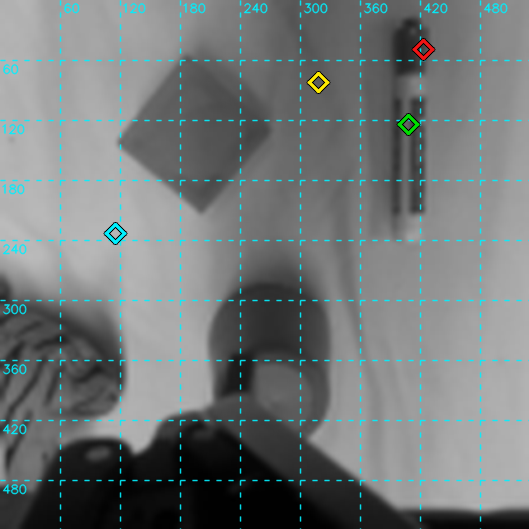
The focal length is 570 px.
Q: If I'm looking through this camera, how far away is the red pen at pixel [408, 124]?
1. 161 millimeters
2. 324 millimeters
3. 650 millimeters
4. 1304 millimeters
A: 2
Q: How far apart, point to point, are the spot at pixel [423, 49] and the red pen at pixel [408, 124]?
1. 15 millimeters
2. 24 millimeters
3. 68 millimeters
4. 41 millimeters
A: 4
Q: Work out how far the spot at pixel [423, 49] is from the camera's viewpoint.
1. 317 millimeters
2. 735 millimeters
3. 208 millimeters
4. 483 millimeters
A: 1
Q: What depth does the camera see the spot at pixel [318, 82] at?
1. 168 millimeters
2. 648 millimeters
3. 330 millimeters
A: 3
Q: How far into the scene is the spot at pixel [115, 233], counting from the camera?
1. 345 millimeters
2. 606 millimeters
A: 1
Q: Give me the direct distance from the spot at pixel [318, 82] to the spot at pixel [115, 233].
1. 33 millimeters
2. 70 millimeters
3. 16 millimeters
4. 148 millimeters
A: 4
